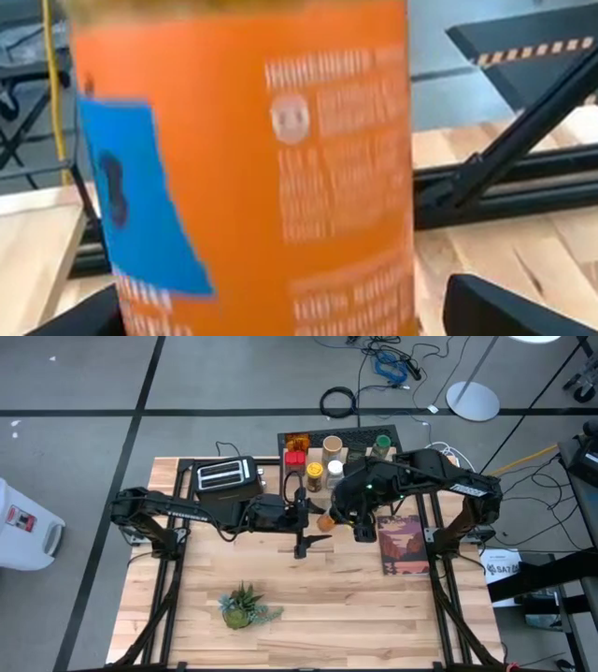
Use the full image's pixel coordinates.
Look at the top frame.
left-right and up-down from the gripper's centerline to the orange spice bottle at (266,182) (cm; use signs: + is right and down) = [-0.8, -3.4]
